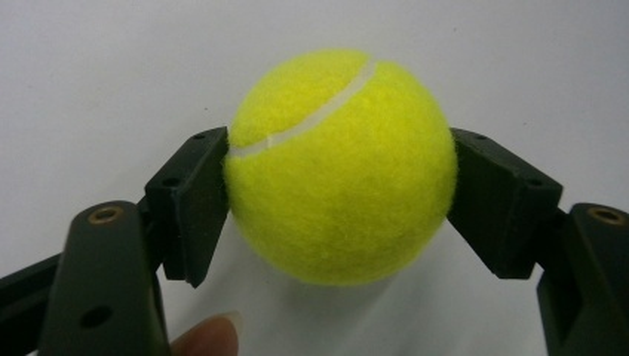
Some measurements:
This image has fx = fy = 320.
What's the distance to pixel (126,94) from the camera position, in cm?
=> 13.6 cm
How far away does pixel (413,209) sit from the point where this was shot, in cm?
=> 7.0 cm
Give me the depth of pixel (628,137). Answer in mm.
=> 154 mm
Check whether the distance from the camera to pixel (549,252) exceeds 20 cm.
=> nope
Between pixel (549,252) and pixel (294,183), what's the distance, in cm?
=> 6.2 cm
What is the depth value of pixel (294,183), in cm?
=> 6.6 cm
